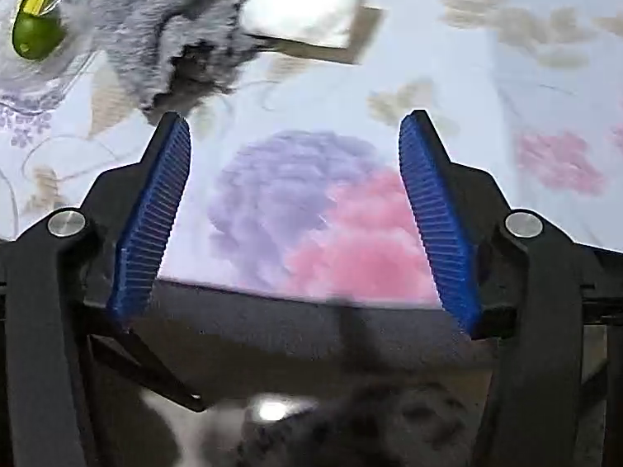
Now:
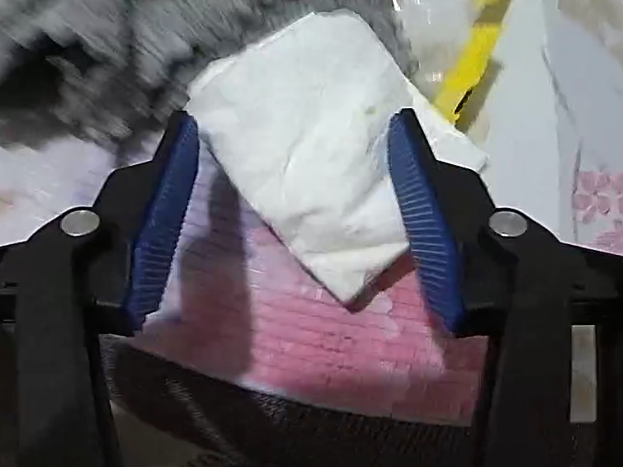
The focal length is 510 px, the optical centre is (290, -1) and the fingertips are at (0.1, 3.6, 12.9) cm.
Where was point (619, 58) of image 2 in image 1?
[547, 63]
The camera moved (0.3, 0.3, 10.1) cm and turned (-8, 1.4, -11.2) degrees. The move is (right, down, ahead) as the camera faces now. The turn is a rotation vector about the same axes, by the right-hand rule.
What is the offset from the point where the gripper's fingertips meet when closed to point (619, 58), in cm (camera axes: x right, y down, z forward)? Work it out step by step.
In image 1: (547, 63)
Lens distortion: too large to triangulate
Estimated depth ≈ 17.2 cm
Right of the camera ≈ 13.1 cm
Down from the camera ≈ 2.4 cm
From the fingertips = (right, down, depth) - fingertips = (13.1, 2.4, 17.2) - (0.1, 3.6, 12.9) = (13.0, -1.2, 4.3) cm
Between the fingers? no
